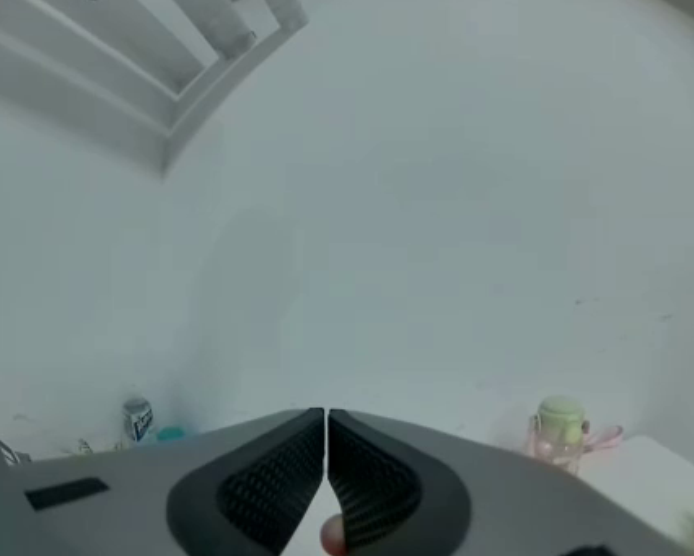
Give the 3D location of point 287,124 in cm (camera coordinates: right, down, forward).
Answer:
(-14.2, -38.2, 54.9)

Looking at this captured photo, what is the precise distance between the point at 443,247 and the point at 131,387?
0.797m

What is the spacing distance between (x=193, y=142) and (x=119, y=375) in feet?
2.267

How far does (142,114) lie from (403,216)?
86.4cm

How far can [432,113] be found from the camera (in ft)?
1.542

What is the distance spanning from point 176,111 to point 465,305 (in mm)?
1073

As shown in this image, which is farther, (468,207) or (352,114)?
(352,114)

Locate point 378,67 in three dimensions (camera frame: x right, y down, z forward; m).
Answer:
(0.085, -0.523, 0.512)

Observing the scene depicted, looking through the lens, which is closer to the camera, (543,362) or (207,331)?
(543,362)

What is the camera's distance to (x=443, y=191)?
0.450 m

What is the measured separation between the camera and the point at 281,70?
581 mm

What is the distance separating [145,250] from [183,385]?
0.399 metres

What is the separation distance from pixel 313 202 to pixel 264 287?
210 mm

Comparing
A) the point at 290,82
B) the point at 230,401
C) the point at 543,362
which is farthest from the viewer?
the point at 290,82

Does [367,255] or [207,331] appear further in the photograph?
[207,331]

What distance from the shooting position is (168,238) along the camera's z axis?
604 millimetres

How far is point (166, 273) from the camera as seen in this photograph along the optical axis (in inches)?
23.31

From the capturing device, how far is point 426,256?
1.464 feet

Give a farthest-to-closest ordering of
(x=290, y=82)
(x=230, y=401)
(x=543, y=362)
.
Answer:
1. (x=290, y=82)
2. (x=230, y=401)
3. (x=543, y=362)

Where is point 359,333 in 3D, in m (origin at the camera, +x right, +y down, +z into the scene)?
(0.024, 0.105, 0.459)

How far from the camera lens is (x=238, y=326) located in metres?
0.520

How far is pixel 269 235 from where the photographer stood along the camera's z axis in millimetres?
525

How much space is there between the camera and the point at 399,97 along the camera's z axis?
0.491m
